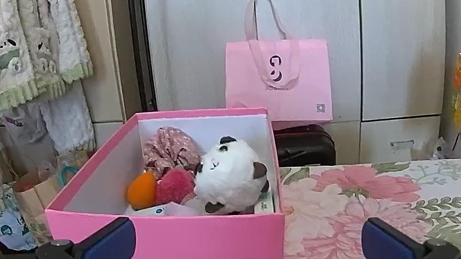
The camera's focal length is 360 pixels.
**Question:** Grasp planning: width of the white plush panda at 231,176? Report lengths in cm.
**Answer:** 7.4

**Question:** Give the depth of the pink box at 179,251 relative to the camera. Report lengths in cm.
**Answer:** 26.5

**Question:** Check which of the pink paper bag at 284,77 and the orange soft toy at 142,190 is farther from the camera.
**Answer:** pink paper bag

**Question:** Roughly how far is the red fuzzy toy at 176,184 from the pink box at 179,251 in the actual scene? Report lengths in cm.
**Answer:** 18.0

